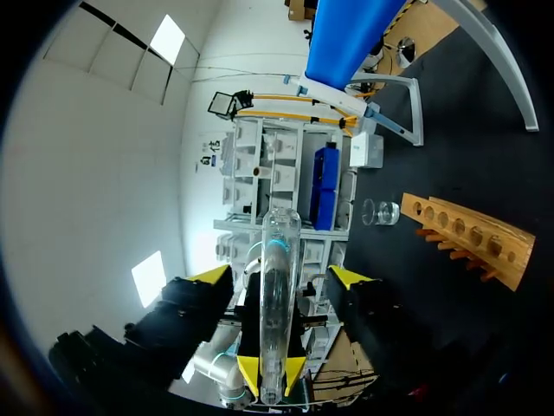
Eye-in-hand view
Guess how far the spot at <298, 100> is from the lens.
About 1.78 m

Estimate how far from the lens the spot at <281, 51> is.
About 2.05 m

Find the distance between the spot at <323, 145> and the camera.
About 2.28 m

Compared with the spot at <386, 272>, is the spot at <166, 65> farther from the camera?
Yes

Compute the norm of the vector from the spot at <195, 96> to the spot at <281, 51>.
About 1.48 m

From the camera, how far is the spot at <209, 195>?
About 2.45 m

